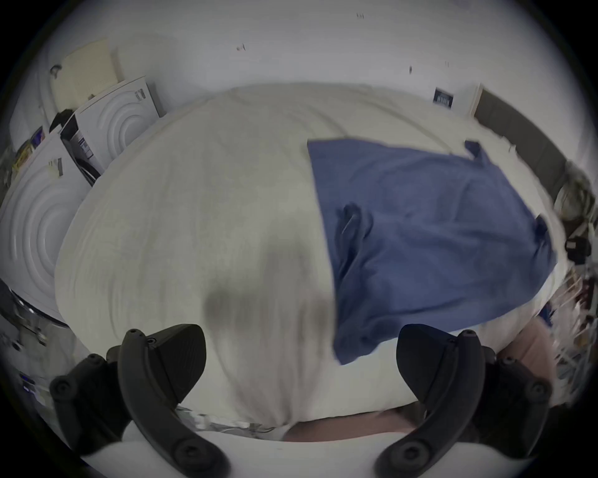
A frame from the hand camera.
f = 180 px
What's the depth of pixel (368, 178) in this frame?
227mm.
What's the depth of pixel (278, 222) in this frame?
198mm.
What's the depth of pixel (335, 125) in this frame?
320mm.
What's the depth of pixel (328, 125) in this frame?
318mm.
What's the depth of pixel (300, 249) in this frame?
181mm.
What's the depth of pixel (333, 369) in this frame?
126mm.
